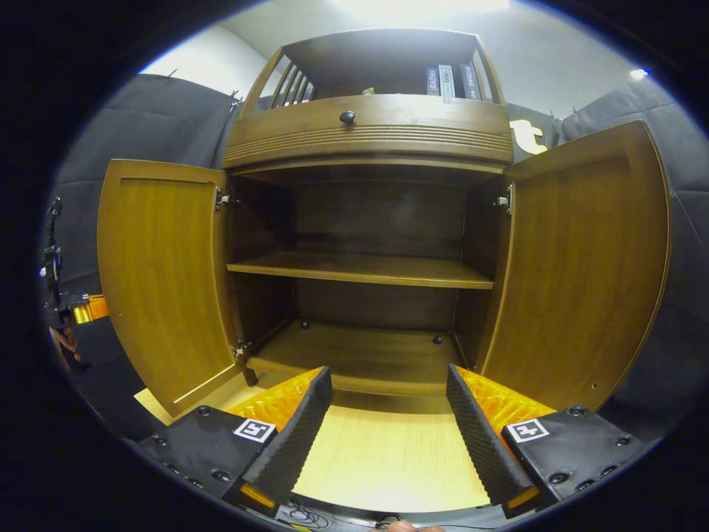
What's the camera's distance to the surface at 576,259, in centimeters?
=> 15 cm.
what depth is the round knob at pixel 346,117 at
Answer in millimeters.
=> 318 mm.
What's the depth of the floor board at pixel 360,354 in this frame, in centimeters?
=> 59 cm.
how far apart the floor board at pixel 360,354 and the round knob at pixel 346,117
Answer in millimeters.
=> 609 mm.
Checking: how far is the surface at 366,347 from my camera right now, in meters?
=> 0.63 m.
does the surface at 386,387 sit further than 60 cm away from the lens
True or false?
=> False.
